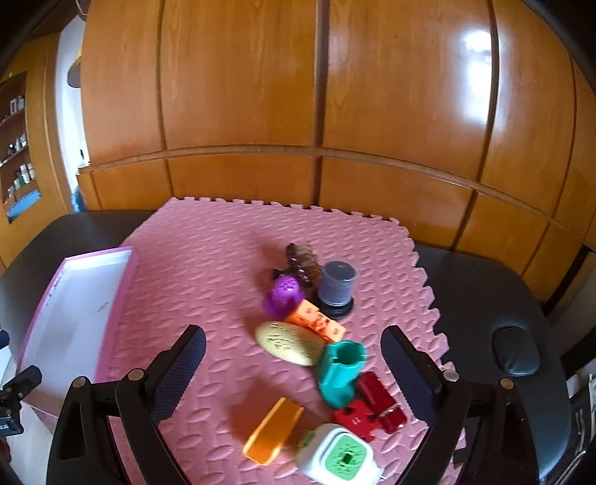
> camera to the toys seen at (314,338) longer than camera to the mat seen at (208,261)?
no
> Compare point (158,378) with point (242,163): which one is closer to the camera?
point (158,378)
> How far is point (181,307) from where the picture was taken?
0.277 metres
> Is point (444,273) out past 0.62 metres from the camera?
no
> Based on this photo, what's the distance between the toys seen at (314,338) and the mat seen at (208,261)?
0.215 metres
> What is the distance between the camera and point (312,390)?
0.207 metres
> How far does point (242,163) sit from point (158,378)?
0.487 metres
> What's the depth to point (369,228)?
0.452 metres
